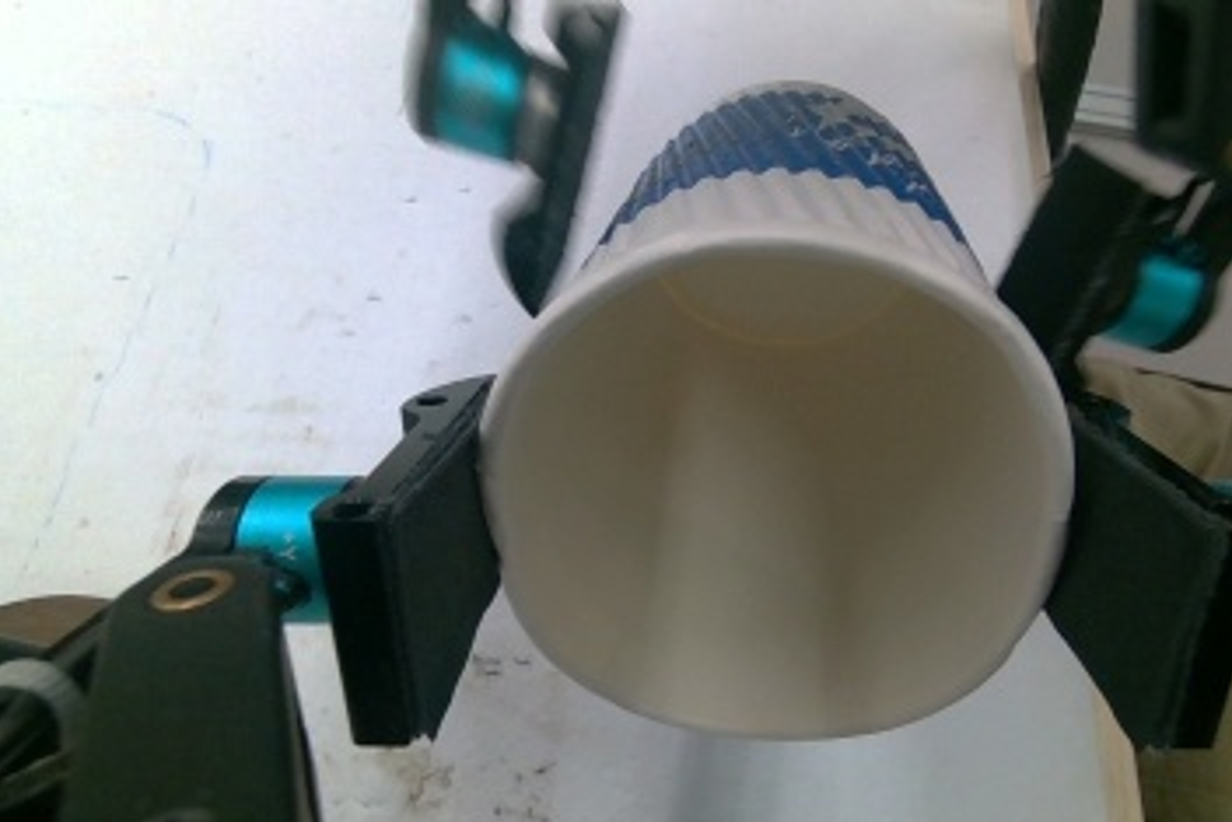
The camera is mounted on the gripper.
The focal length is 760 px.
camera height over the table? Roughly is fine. It's 214 mm up.
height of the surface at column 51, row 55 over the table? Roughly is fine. Its height is 0 mm.
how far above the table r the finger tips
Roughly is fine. The tips are 108 mm up.
